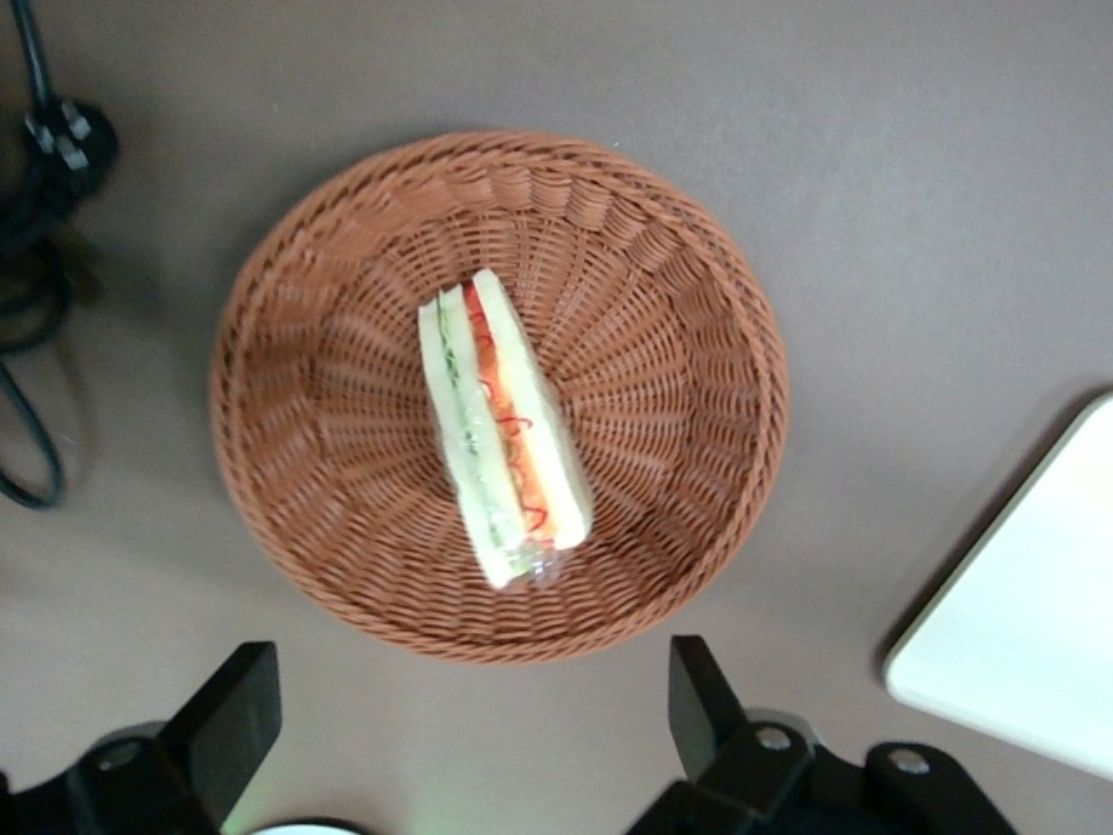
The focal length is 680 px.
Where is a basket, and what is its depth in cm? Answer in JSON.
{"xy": [679, 348], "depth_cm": 37.8}
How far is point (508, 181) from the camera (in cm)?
31.2
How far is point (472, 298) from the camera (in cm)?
33.4
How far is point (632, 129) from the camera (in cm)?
34.5
